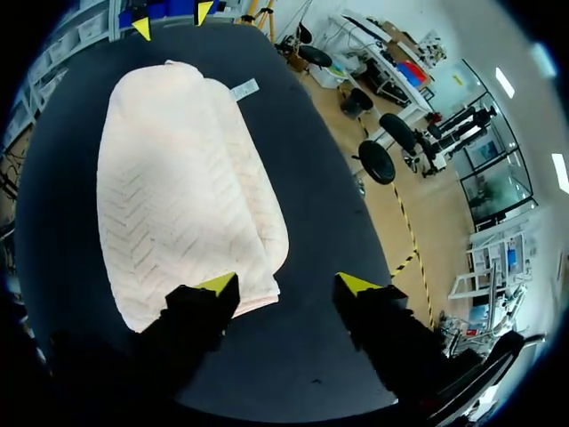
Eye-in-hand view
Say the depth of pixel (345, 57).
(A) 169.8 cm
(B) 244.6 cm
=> A
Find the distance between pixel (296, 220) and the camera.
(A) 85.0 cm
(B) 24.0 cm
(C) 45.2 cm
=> B
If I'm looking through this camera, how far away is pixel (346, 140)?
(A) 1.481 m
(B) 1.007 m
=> A
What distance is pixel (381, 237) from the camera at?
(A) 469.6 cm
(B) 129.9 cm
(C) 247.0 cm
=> B
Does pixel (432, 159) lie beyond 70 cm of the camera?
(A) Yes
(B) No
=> A
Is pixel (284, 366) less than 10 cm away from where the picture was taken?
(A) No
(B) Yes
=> A
